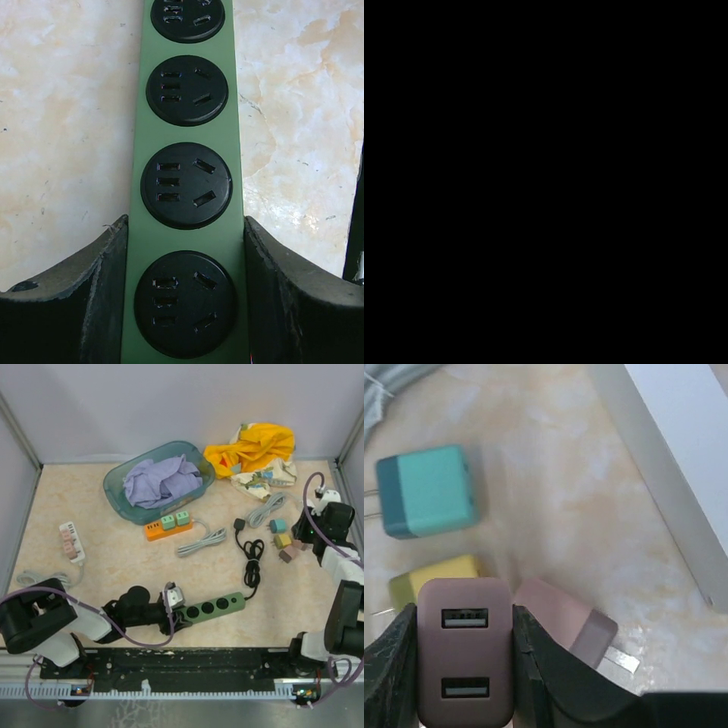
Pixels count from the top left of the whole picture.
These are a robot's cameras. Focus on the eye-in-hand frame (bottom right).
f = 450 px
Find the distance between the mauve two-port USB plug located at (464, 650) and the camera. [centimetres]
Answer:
Approximately 11.6 cm
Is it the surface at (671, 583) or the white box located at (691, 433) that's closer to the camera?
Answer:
The white box located at (691, 433)
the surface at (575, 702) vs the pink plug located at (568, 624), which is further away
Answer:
The pink plug located at (568, 624)
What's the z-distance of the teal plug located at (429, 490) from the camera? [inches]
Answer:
Approximately 8.5 in
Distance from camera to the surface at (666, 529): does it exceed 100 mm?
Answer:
Yes
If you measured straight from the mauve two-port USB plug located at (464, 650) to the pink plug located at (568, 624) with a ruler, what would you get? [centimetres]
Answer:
Approximately 9.6 cm
